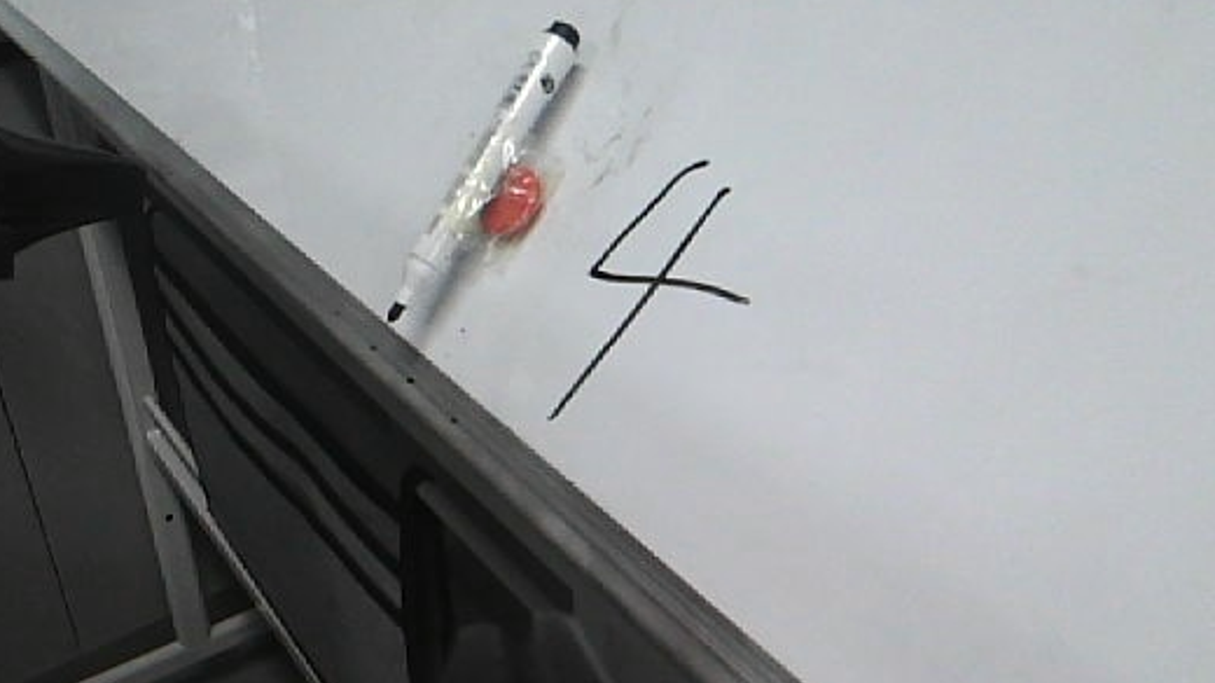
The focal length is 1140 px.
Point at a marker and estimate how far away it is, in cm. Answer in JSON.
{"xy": [538, 83], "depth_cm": 42.3}
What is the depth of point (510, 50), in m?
0.470
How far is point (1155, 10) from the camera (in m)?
0.303
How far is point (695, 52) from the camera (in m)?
0.404
